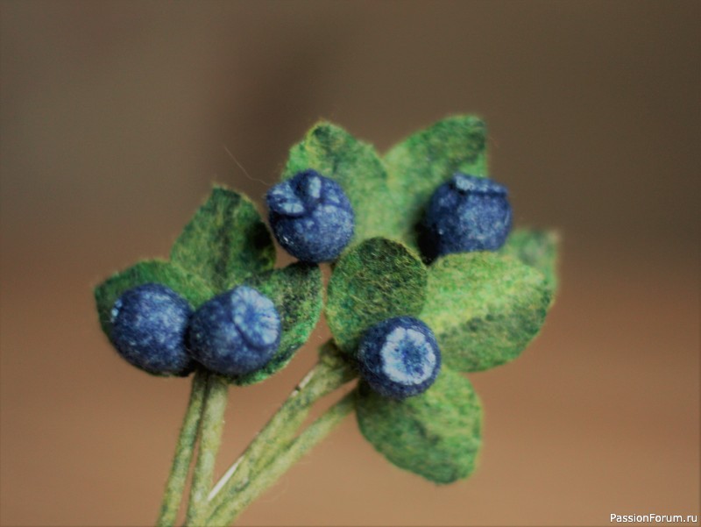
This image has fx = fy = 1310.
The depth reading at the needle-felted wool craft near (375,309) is 161 mm.
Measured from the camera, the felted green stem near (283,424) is 164 mm away.
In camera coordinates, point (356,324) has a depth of 162 mm.
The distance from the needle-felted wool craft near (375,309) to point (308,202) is 16 mm.
